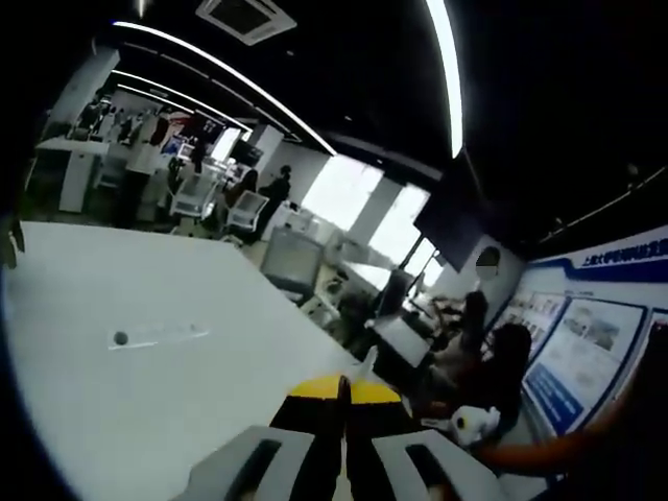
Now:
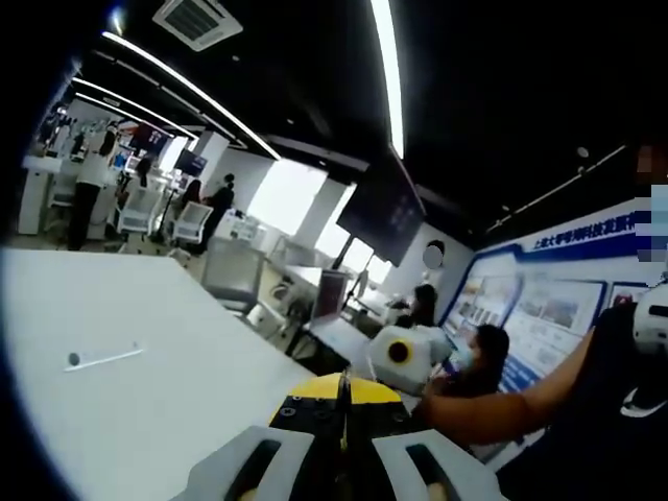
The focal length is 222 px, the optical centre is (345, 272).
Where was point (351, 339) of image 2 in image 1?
[409, 340]
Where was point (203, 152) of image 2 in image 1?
[257, 144]
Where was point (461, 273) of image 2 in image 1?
[511, 284]
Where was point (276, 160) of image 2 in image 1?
[331, 155]
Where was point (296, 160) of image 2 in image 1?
[352, 157]
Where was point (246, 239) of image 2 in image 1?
[300, 231]
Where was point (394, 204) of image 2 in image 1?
[461, 210]
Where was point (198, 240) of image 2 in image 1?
[252, 229]
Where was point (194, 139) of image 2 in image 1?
[247, 131]
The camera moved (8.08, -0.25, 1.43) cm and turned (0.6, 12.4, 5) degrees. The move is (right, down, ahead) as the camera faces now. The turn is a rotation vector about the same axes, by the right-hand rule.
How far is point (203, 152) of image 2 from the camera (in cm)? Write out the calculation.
Match in image 1: (257, 144)
Lens distortion: too large to triangulate
Depth: about 436.2 cm
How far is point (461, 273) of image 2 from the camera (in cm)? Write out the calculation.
Match in image 1: (511, 284)
Lens distortion: too large to triangulate
Depth: about 417.7 cm
